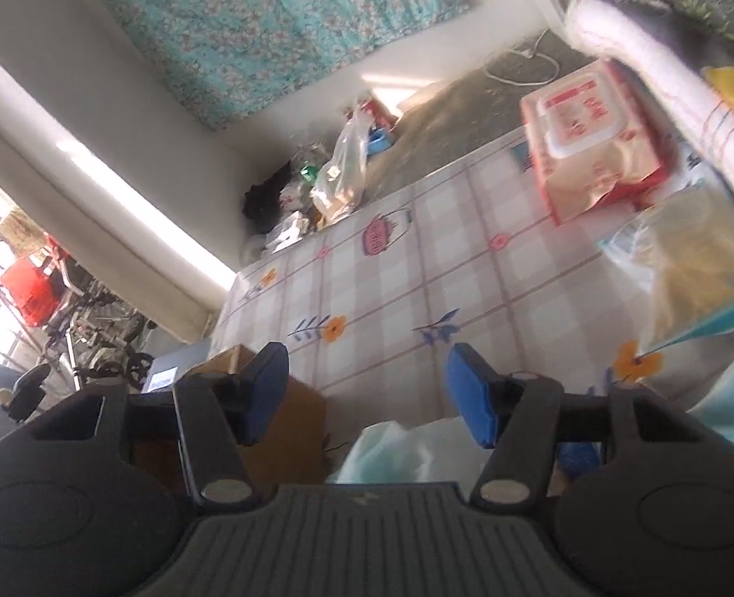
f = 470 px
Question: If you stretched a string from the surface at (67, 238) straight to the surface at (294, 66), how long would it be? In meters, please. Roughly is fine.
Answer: 1.15

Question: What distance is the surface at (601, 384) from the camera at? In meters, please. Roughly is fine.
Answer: 0.32

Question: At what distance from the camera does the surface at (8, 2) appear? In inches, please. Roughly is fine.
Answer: 46

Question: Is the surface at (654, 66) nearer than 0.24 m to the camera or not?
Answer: No

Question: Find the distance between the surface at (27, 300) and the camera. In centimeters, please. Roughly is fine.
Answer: 195

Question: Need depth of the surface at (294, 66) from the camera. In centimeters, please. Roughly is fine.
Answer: 174

